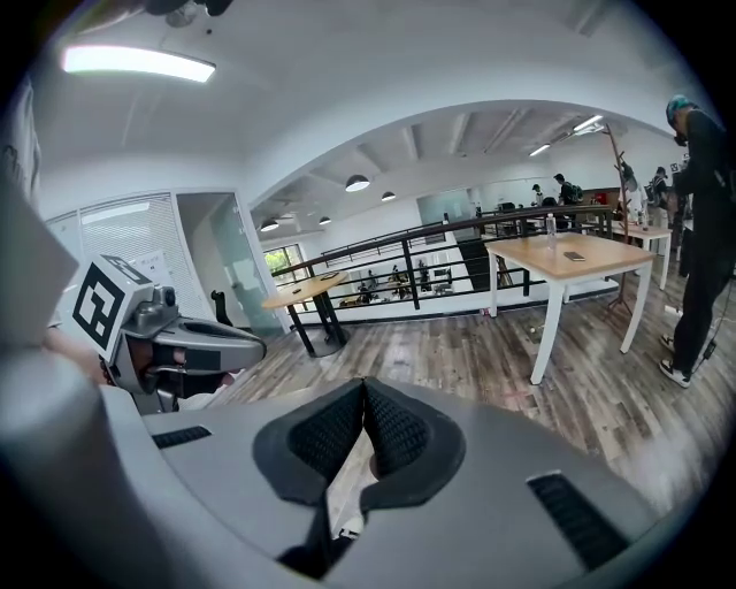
1. For this image, determine the depth of the spot at (331, 329). Write numbers in words.
two hundred twenty-nine centimetres
2. Which one is less deep in the scene, the spot at (383, 144) or the spot at (275, 182)?
the spot at (275, 182)
3. the spot at (242, 181) vs the spot at (401, 159), which is further away
the spot at (401, 159)
4. How far back from the lens is the spot at (422, 183)? Write numbers in words.
five hundred ninety-seven centimetres
5. Is the spot at (503, 192) nearer than 360 centimetres to the camera or not? Reply YES or NO.
NO
